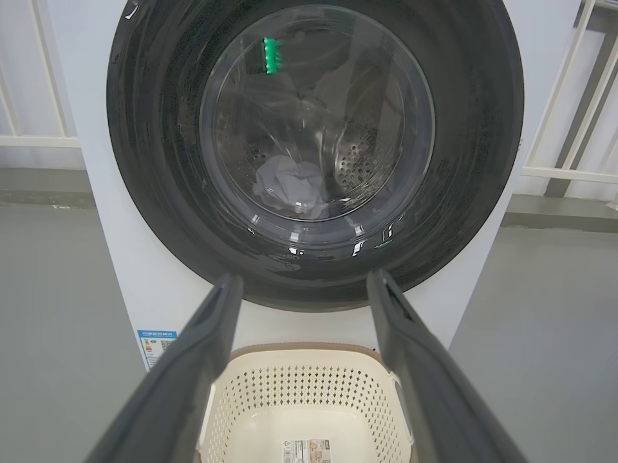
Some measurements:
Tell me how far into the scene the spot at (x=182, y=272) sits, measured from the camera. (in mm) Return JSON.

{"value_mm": 467}

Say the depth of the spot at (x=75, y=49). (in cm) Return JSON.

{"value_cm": 32.0}

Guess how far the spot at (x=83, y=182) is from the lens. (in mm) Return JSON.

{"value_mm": 1053}

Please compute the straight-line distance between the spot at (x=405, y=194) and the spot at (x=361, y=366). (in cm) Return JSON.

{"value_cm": 29.2}

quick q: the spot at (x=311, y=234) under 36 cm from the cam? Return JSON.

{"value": false}

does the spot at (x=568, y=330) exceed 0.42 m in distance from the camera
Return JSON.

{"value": true}

